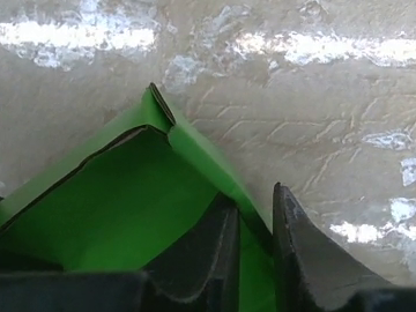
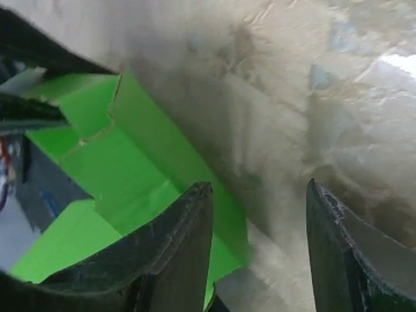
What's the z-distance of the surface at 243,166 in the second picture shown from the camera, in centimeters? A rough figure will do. 19
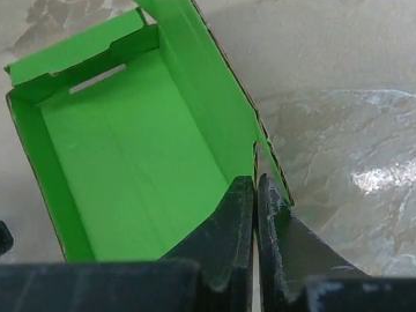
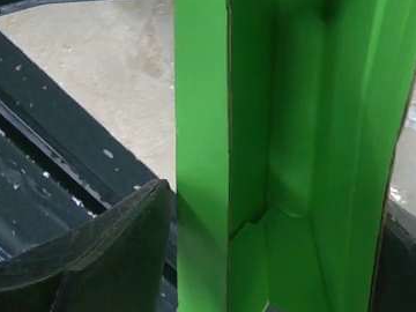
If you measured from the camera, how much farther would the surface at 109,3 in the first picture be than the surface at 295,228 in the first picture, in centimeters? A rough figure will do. 7
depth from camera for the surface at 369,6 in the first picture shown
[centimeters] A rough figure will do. 16
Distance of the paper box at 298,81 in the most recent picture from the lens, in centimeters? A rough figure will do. 15
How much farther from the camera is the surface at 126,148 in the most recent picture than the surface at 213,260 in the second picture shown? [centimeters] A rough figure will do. 8
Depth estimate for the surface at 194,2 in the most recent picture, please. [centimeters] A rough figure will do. 12
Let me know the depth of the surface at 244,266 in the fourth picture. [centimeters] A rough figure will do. 15
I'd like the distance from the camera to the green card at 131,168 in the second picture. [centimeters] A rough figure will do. 14
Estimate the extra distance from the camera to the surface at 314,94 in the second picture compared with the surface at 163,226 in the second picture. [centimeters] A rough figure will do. 4
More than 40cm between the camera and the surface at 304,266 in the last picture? no
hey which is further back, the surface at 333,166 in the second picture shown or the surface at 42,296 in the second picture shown surface at 333,166 in the second picture shown
